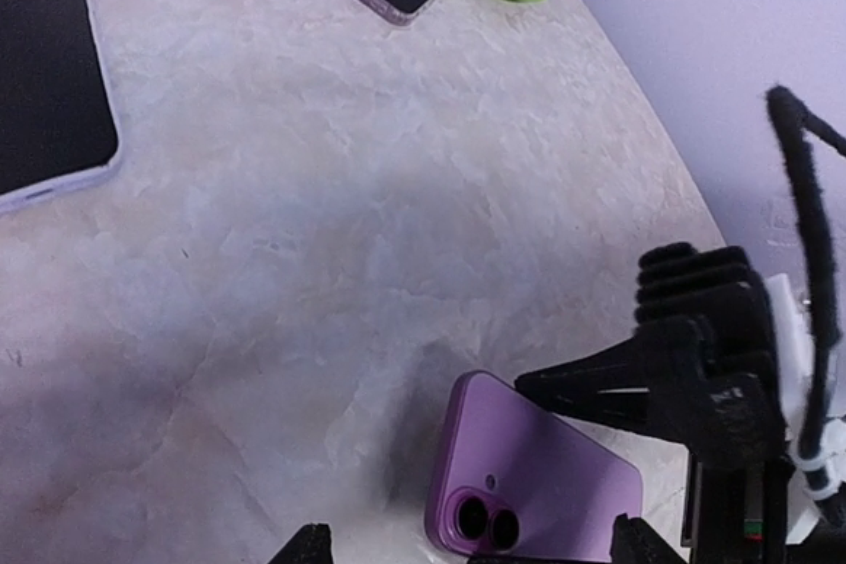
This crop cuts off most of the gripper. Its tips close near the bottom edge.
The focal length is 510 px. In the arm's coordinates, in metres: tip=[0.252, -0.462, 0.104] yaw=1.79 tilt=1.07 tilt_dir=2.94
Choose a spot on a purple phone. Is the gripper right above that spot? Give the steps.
Purple phone: at (525, 487)
Where the gripper would land: (314, 538)
Error right in the picture: about 0.072 m
Error up in the picture: about 0.021 m
Picture right, in the arm's axes = (cos(yaw), sin(yaw)) = (cos(1.79), sin(1.79)) = (-0.217, 0.976)
Picture up, in the arm's axes = (-sin(yaw), cos(yaw)) = (-0.976, -0.217)
Move = error right * picture right + error up * picture up = 0.072 * (-0.217, 0.976) + 0.021 * (-0.976, -0.217) = (-0.036, 0.066) m
Target = tip + move = (0.252, -0.462) + (-0.036, 0.066) = (0.216, -0.396) m
Length of the move = sqrt((-0.036)^2 + 0.066^2) = 0.075 m
Lined up (within 0.02 m)? 0.075 >= 0.02, so no
